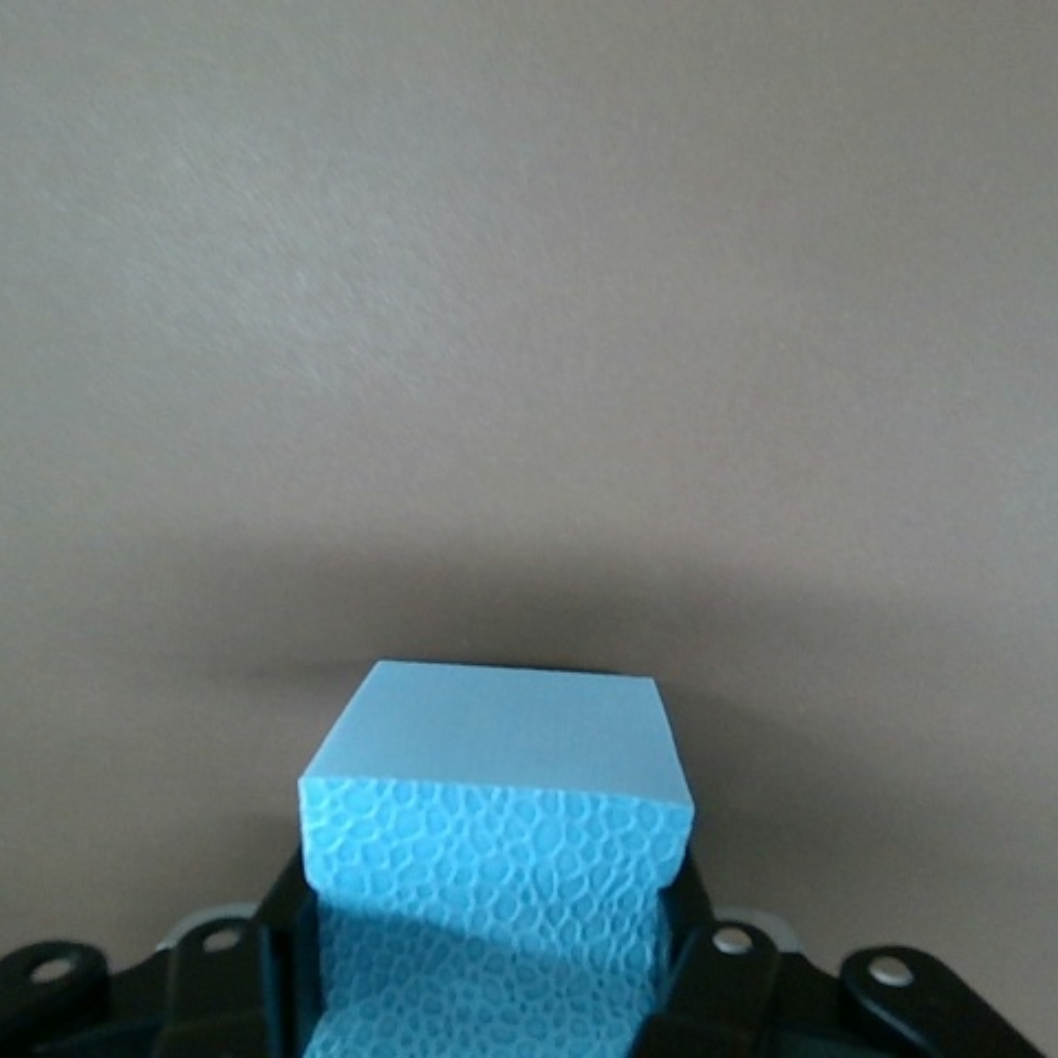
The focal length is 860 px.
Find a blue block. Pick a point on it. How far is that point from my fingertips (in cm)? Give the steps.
Where the fingertips would meet: pixel (497, 861), depth: about 16.4 cm
Blue block: pixel (497, 814), depth: about 12.3 cm
Ahead = object depth - fingertip depth = 12.3 - 16.4 = -4.1 cm
Right of the fingertips: about 0.2 cm
Down from the fingertips: about -2.2 cm
Distance = sqrt(ahead^2 + right^2 + down^2) = sqrt((-4.1)^2 + 0.2^2 + (-2.2)^2) = 4.7 cm
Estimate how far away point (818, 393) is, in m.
0.189
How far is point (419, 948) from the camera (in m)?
0.127
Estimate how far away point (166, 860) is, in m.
0.184
